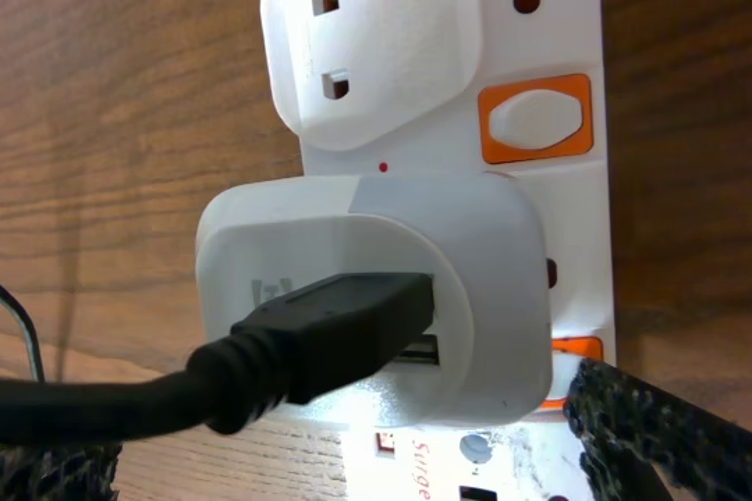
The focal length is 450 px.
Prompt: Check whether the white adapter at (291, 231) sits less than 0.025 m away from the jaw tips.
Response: no

